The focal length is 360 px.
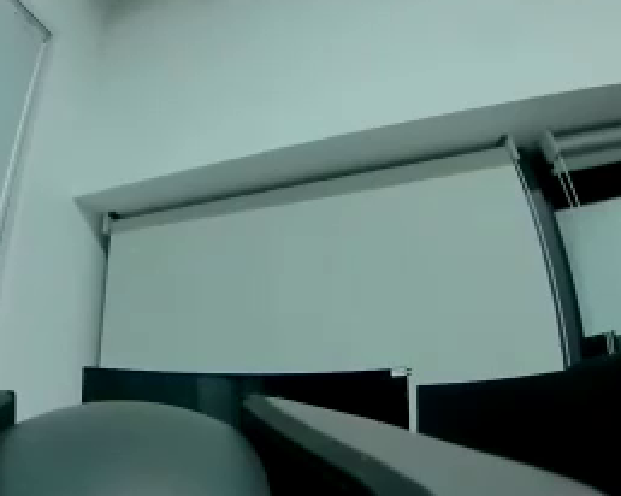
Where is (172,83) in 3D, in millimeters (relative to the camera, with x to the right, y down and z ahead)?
(-422, -561, 1096)

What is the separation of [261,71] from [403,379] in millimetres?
905

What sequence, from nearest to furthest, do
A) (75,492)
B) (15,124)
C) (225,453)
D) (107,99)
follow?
1. (75,492)
2. (225,453)
3. (15,124)
4. (107,99)

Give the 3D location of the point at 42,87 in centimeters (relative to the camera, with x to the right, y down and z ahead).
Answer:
(-80.4, -53.2, 87.2)

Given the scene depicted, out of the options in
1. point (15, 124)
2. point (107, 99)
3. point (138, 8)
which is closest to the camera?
point (15, 124)

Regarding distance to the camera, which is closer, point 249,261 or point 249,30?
point 249,261

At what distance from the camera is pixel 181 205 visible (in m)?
1.119

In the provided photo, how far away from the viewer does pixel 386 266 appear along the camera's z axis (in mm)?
995

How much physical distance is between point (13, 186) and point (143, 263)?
47.1cm

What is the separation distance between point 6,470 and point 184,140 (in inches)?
41.76

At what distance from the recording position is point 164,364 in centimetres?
95.6

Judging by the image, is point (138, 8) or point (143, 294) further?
point (138, 8)

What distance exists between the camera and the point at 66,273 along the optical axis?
3.039 feet

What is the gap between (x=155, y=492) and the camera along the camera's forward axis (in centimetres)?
6.9

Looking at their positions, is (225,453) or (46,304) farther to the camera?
(46,304)

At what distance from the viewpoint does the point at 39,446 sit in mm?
67

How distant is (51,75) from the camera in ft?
3.019

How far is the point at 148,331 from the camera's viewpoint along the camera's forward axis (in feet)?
3.249

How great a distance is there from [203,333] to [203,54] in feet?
3.003

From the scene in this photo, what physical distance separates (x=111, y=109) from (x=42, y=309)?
755 mm

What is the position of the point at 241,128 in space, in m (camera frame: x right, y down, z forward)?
(-0.174, -0.333, 0.994)

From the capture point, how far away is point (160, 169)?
98.2 centimetres

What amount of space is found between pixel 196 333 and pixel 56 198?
60.2cm
